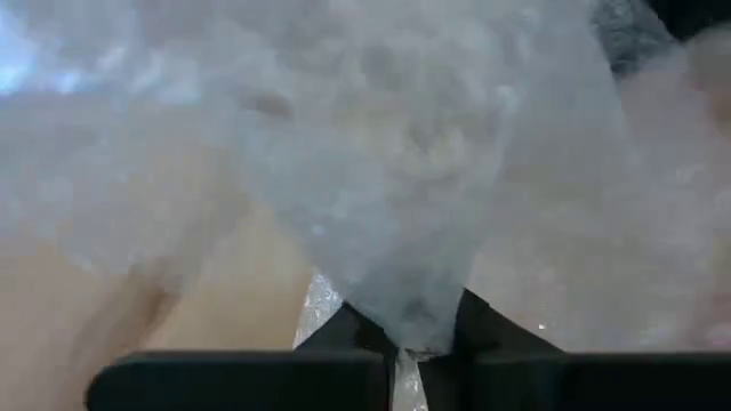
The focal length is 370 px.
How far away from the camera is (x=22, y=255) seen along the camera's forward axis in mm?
188

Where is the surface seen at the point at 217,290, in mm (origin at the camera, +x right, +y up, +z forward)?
(-80, -43, 195)

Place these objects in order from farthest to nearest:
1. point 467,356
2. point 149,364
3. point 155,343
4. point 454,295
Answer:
point 155,343 > point 454,295 > point 467,356 > point 149,364

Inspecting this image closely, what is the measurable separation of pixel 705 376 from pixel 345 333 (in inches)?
1.79

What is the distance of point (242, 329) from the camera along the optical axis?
0.188 meters

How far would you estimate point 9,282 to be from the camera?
7.16 inches

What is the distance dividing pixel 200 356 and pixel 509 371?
35 millimetres

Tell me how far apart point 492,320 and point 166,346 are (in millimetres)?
174

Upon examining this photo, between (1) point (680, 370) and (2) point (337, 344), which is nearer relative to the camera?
(1) point (680, 370)

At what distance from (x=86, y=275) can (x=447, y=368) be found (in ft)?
0.658

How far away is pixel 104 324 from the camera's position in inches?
7.15

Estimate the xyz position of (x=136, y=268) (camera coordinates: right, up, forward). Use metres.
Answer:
(-0.123, -0.031, 0.194)

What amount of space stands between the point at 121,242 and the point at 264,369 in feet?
0.670

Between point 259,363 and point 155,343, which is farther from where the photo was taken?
point 155,343

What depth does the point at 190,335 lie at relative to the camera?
7.28 inches

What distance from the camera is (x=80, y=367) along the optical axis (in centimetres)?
17.3

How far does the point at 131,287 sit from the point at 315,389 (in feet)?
0.644

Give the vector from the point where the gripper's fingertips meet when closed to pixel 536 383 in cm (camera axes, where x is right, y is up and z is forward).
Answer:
(0.8, 0.1, -7.1)

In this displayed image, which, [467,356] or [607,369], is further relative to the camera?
[467,356]

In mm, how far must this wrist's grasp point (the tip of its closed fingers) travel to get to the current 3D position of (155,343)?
145

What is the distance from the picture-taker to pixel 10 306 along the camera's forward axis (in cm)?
17.8

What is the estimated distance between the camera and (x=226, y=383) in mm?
35

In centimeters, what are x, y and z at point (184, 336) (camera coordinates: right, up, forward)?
(-9.3, -6.4, 18.4)

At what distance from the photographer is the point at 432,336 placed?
75mm

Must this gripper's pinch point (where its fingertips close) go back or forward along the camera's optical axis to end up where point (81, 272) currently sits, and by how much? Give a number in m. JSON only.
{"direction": "forward", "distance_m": 0.079}

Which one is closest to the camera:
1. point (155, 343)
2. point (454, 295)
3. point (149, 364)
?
point (149, 364)

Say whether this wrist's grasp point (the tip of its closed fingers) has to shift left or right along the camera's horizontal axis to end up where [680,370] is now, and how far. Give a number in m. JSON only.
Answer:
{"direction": "right", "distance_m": 0.019}
